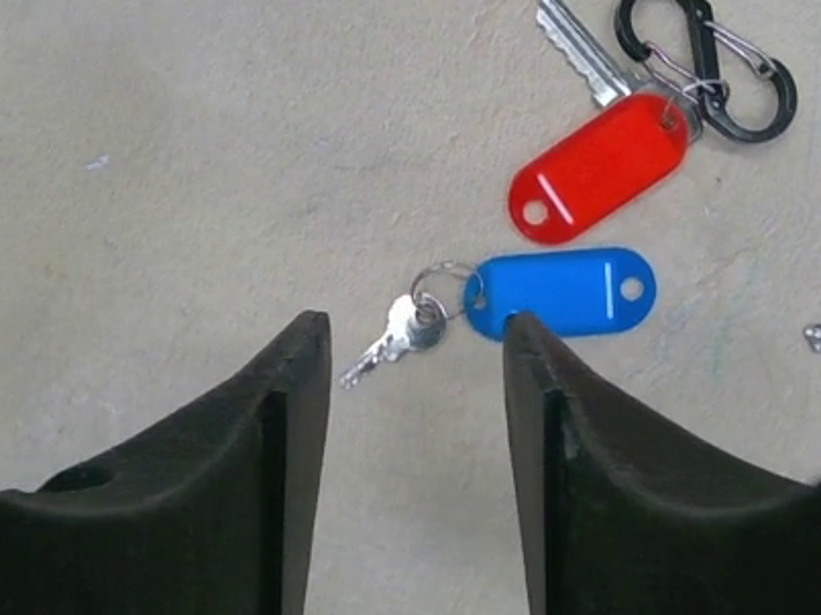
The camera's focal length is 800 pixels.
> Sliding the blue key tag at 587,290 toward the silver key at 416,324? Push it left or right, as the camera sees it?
left
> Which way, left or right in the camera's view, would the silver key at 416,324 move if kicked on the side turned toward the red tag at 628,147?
left
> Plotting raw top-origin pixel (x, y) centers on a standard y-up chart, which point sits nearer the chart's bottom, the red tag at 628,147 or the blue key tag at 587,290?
the red tag
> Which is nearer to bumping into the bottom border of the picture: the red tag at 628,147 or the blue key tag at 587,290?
the blue key tag
